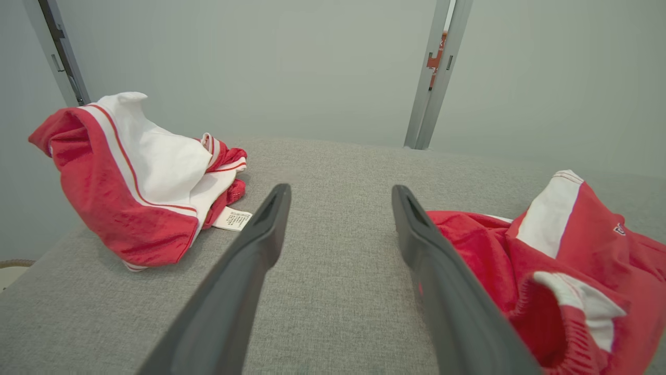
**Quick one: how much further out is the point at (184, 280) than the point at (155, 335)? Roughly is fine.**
0.03 m

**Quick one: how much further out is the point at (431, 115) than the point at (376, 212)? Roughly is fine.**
0.43 m

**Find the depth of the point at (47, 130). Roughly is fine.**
0.19 m

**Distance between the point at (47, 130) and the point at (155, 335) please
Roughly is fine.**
0.18 m

